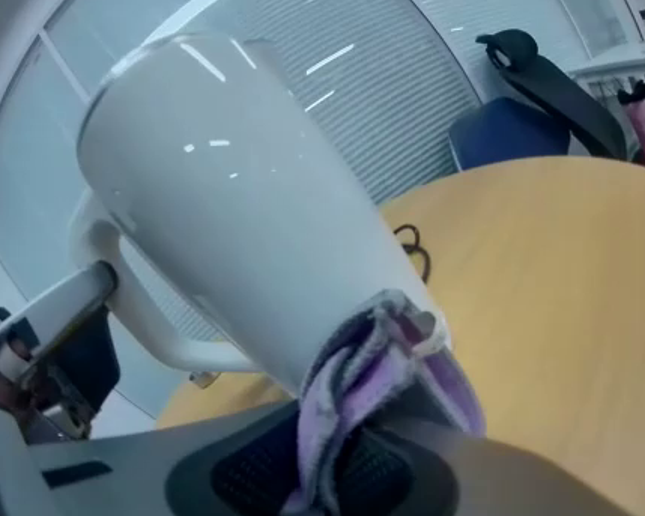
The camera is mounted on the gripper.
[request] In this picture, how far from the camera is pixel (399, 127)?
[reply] The depth is 68.4 cm.
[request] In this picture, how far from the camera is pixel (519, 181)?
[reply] The depth is 29.0 cm.
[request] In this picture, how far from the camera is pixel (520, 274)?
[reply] The depth is 17.3 cm.
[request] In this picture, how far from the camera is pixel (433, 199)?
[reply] The depth is 44.6 cm.
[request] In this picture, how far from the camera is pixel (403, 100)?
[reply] The depth is 65.8 cm.
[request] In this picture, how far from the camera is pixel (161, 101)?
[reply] The depth is 7.0 cm.
